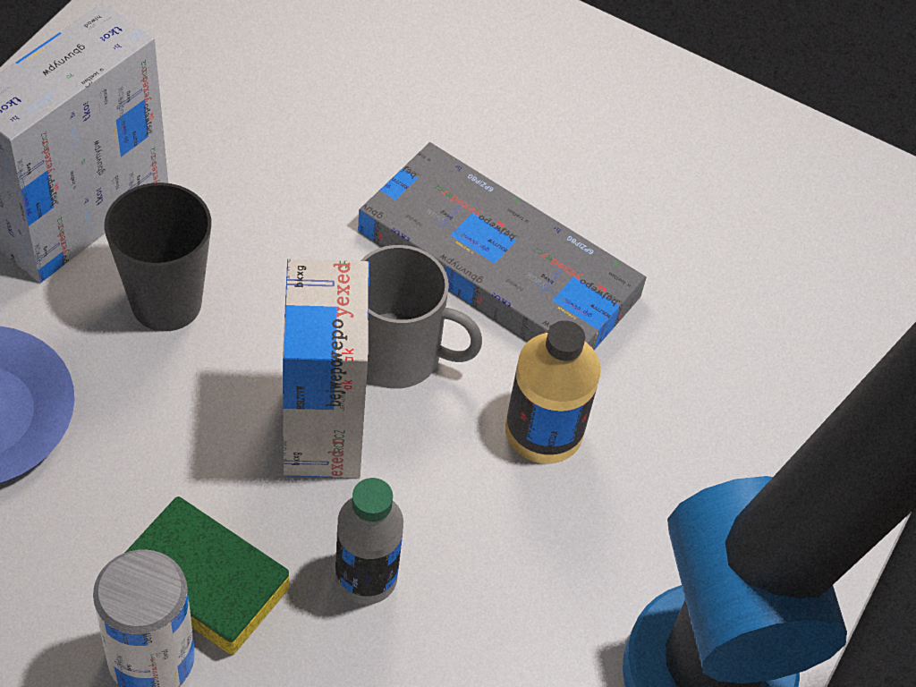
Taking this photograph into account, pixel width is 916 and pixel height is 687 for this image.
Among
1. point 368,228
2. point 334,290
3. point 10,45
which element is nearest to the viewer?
point 334,290

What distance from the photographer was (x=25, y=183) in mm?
1373

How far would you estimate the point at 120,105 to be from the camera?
1415 mm

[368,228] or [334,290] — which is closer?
[334,290]

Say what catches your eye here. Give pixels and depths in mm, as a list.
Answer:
- can (145, 620): 1177 mm
- cup (160, 238): 1457 mm

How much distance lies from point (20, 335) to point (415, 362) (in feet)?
1.110

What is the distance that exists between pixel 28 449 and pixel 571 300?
480 mm

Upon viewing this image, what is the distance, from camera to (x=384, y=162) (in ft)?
5.221

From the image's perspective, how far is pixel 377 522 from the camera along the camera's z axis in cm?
124.3

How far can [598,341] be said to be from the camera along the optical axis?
4.864ft

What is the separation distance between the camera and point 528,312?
1.466m

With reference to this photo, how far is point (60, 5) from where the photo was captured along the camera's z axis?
2635 millimetres

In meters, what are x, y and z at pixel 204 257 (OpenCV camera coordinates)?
(-0.212, -0.072, 1.400)

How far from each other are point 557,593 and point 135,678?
1.118 ft

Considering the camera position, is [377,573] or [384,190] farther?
[384,190]

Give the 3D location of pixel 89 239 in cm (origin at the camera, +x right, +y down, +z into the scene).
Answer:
(-33.1, -9.3, 150.0)

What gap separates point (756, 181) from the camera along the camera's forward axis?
161.6 centimetres

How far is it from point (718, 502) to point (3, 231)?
0.682 m
